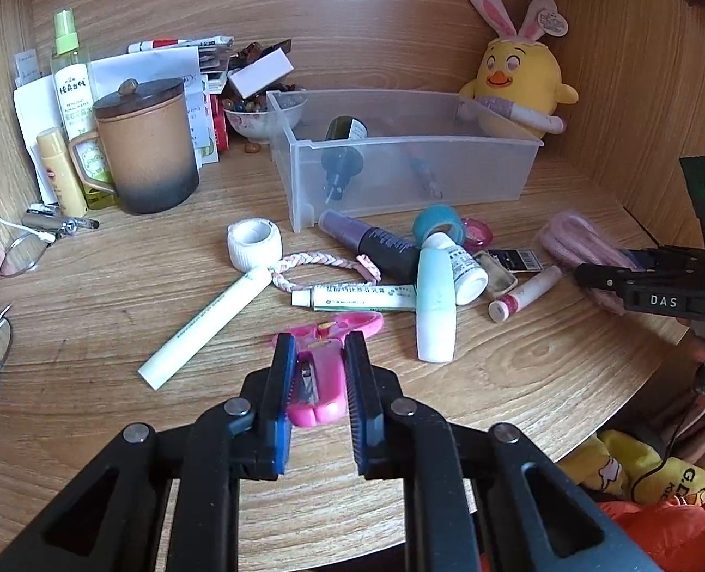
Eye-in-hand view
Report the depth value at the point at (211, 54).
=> 0.257 meters
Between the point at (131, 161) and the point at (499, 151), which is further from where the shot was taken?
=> The point at (499, 151)
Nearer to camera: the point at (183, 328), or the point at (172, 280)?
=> The point at (183, 328)
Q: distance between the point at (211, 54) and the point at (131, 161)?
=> 0.142 meters
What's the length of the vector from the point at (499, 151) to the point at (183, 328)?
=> 0.294 meters
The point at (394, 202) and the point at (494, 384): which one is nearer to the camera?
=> The point at (494, 384)
